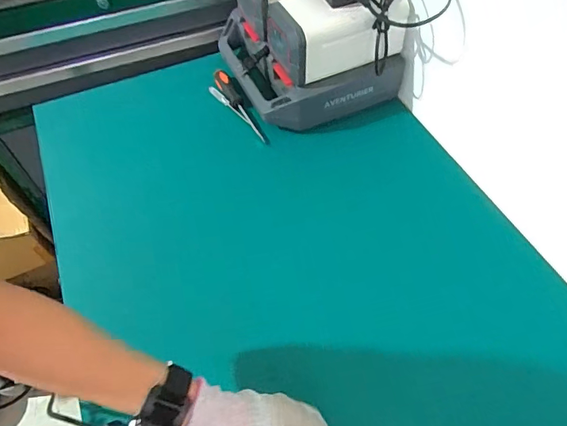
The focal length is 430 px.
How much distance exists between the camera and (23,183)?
0.979 m

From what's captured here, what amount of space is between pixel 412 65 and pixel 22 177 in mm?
849

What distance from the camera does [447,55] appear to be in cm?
65.0

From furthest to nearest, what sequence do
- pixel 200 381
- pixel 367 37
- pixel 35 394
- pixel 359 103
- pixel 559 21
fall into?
pixel 35 394 → pixel 359 103 → pixel 367 37 → pixel 559 21 → pixel 200 381

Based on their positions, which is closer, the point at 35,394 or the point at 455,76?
the point at 455,76

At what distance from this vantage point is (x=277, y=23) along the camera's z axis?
642 mm

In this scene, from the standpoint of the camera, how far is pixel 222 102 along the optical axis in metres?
0.781

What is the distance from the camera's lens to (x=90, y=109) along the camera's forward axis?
31.27 inches

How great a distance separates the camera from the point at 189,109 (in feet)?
2.657

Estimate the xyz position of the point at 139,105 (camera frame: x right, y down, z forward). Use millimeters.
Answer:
(-268, -199, 805)

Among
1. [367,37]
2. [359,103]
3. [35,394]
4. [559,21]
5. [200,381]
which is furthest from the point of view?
[35,394]

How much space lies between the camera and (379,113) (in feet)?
2.411

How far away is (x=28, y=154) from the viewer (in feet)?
3.025

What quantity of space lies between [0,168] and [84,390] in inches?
31.83

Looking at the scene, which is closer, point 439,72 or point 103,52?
point 439,72

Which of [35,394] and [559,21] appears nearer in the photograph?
[559,21]

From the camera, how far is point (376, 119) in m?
0.733

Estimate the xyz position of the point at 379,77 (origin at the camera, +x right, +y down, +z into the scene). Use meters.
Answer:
(0.154, -0.216, 0.692)

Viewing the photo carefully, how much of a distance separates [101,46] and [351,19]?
49.7 cm

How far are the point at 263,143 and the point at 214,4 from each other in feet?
1.014

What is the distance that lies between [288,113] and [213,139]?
20.3 centimetres

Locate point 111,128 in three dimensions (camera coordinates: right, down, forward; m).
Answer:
(-0.320, -0.157, 0.809)

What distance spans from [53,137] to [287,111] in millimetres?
438
